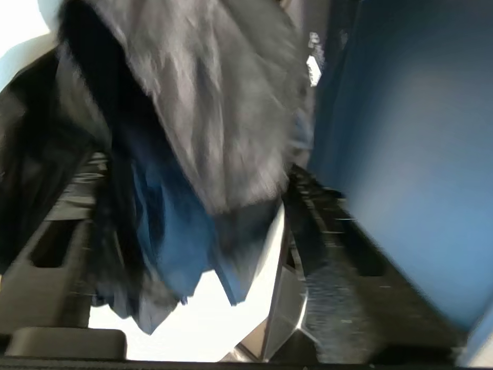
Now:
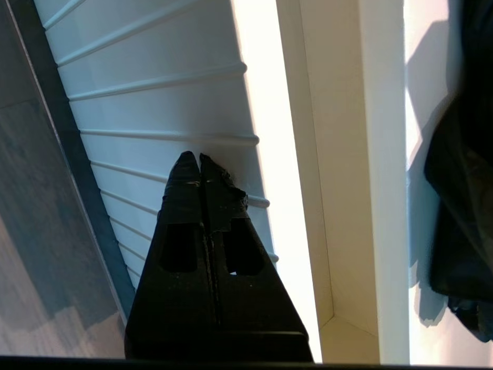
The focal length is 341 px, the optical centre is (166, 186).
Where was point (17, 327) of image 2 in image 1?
out of view
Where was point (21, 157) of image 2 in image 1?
out of view
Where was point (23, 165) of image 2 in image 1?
out of view
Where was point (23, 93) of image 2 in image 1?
out of view
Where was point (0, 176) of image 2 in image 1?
out of view
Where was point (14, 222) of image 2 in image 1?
out of view
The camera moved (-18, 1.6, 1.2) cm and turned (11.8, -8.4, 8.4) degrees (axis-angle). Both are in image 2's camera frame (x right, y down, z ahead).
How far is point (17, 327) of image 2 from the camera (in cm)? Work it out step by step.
Same point in image 1: out of view, so can't triangulate
Depth ≈ 48.2 cm
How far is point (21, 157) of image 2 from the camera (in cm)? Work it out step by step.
Same point in image 1: out of view, so can't triangulate
Depth ≈ 45.2 cm
